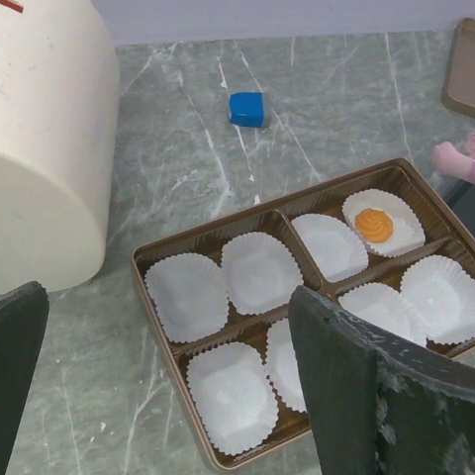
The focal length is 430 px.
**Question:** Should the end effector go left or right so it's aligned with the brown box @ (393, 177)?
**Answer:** right

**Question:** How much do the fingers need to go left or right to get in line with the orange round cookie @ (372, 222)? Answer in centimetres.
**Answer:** right: 21.0

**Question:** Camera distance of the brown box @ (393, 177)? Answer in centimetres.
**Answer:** 46.9

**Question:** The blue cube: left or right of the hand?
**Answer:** right

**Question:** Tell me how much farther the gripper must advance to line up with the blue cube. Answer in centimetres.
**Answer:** 38.1

